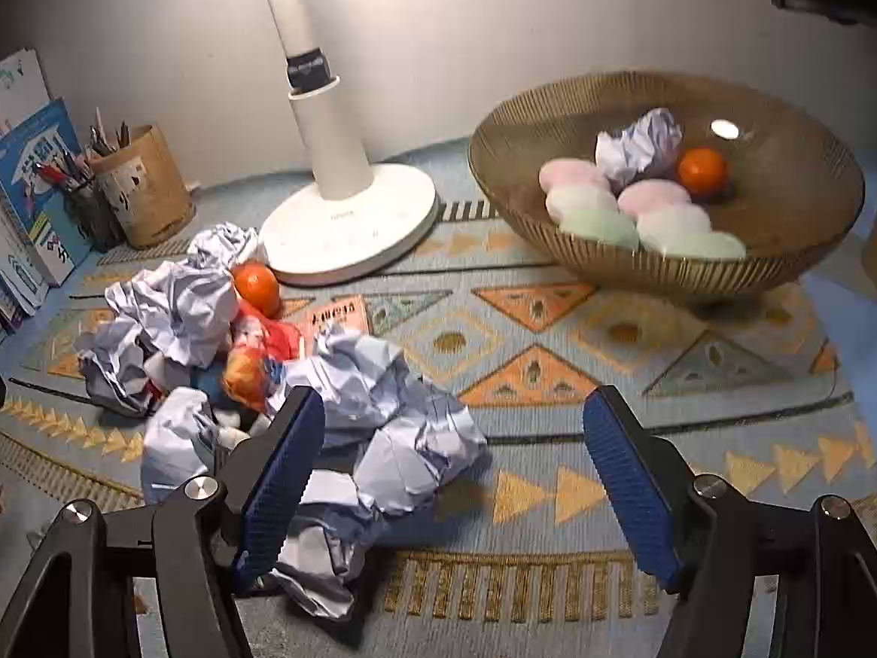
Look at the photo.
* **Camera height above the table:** 20.0 cm
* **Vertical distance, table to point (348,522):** 3.2 cm
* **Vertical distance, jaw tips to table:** 9.1 cm
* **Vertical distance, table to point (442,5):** 15.5 cm
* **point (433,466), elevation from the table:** 3.5 cm
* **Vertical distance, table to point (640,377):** 0.0 cm
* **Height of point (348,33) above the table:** 14.6 cm
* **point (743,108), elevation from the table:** 6.1 cm
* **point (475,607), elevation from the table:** 0.0 cm
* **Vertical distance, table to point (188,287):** 8.1 cm
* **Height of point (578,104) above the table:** 5.4 cm
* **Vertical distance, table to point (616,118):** 3.7 cm
